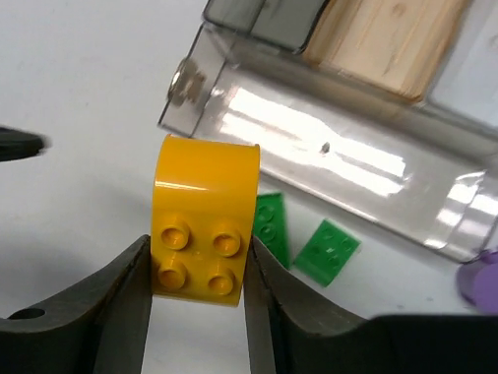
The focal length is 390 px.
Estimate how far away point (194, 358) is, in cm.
34.2
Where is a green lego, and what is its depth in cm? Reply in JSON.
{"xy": [330, 246], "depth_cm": 29.2}
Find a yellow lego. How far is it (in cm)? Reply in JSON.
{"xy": [206, 181], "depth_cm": 12.1}
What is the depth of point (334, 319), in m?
0.073
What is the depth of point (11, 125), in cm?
39.4
